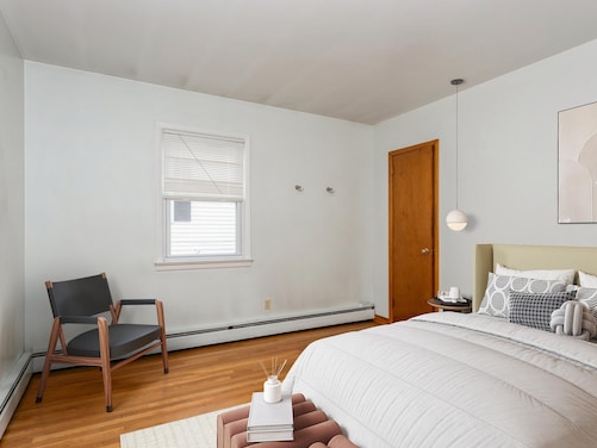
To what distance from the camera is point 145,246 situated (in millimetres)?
3696

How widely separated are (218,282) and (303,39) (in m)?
2.47

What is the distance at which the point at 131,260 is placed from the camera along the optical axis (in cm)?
364

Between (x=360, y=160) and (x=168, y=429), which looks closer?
(x=168, y=429)

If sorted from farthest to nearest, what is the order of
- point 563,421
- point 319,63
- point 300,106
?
point 300,106
point 319,63
point 563,421

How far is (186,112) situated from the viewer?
3.90 metres

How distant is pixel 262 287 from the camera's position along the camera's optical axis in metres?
4.28

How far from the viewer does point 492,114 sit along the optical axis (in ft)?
11.4

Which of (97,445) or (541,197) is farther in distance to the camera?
(541,197)

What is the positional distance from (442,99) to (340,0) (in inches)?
81.3

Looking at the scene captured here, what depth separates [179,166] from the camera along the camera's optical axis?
3884 millimetres

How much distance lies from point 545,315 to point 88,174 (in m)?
3.71

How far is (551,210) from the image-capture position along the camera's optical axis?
3.00 meters

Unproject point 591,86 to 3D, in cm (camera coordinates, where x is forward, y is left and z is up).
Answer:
(274, -216, 101)

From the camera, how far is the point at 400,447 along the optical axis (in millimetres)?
1385

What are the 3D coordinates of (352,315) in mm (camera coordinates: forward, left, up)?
(4735, -678, -1148)

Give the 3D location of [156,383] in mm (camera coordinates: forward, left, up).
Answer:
(3002, 1107, -1249)

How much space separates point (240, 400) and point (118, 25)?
2750mm

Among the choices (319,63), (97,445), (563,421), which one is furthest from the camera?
(319,63)

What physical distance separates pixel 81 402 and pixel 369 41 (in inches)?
130

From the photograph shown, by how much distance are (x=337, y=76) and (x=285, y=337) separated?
274cm

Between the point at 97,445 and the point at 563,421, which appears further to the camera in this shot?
the point at 97,445

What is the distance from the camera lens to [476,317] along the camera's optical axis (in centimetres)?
248
